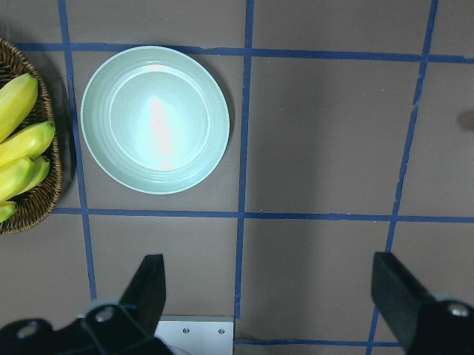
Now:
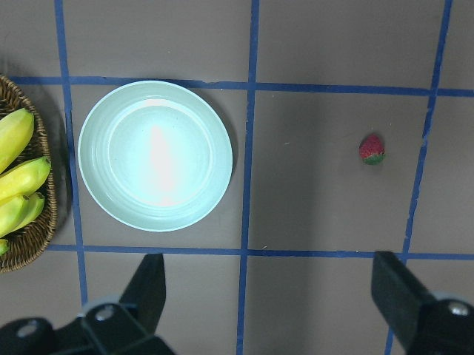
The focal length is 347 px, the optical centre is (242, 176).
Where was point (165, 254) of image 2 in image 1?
[166, 217]
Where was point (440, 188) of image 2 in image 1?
[429, 153]
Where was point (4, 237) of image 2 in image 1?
[11, 199]
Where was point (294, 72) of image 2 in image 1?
[289, 38]
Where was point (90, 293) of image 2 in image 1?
[95, 255]
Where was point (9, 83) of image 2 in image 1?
[12, 49]
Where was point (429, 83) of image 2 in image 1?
[420, 50]
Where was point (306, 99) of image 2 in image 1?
[301, 65]
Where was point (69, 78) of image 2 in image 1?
[71, 45]
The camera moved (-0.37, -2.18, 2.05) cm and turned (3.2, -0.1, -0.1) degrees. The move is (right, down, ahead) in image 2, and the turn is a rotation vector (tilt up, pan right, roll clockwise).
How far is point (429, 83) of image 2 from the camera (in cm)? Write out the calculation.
Match in image 1: (420, 50)
Lens distortion: small
Corrected for the turn = (420, 50) rotated by (-3.2, 0.1, 0.1) degrees = (418, 72)
Parallax in x = 418 − 429 = -11 px
Pixels from centre = 418 − 242 = 176 px
Depth = (focal length × move right − pixels from centre × move ahead) ÷ parallax = (347 × (-0.37) − 176 × 2.05) ÷ (-11) = (-128.39 − 360.8) ÷ (-11) = -489.19 ÷ (-11) = 44.5 cm
